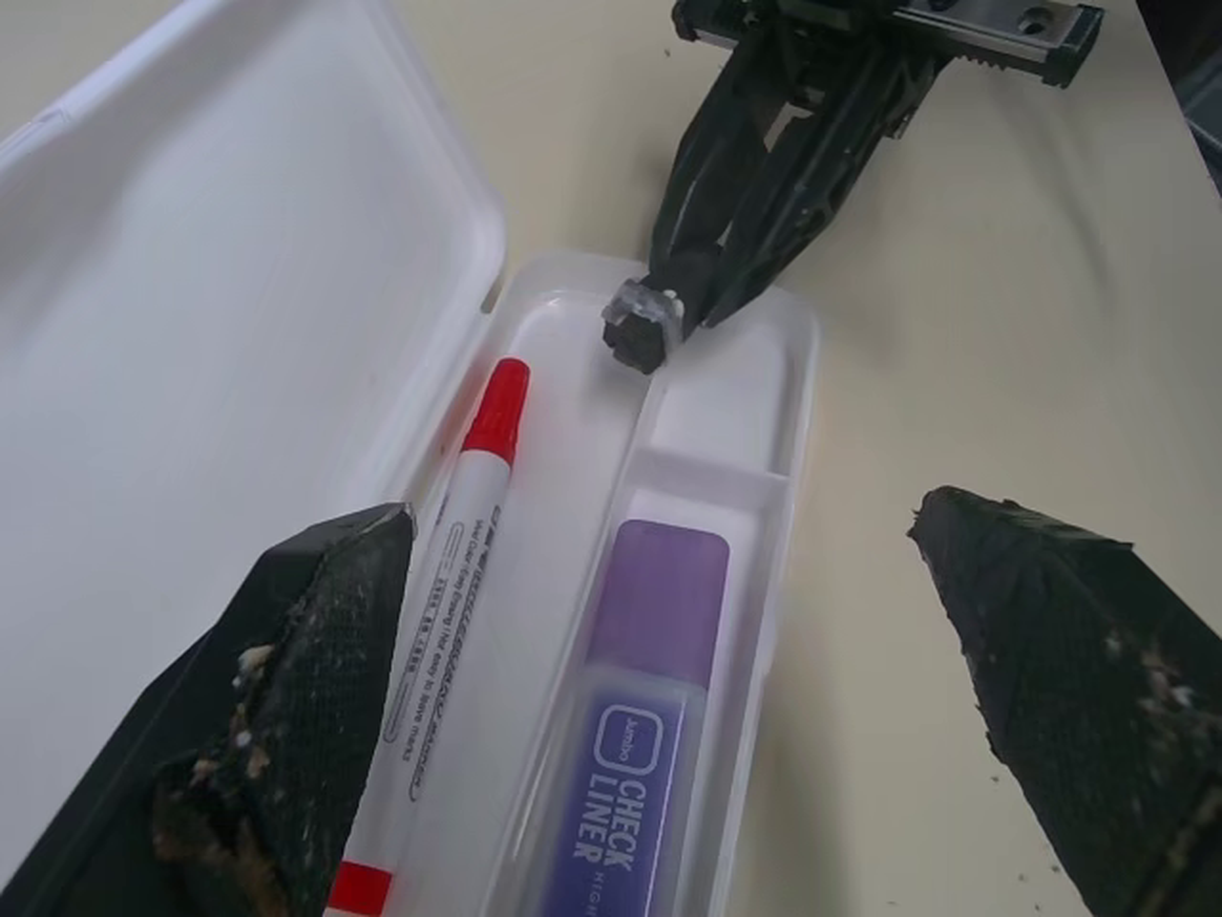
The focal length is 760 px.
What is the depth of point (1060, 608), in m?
0.07
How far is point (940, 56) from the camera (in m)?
0.17
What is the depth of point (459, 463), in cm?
18.6
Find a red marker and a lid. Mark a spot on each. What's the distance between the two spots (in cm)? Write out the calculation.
Red marker: at (443, 600), depth ≈ 16.9 cm
Lid: at (663, 583), depth ≈ 16.4 cm
Gap in the image plane ≈ 4.9 cm
Depth gap = 16.9 − 16.4 = 0.5 cm
Straight-line distance = √(gap in the image plane² + depth gap²) = √(4.9² + 0.5²) = 4.9 cm
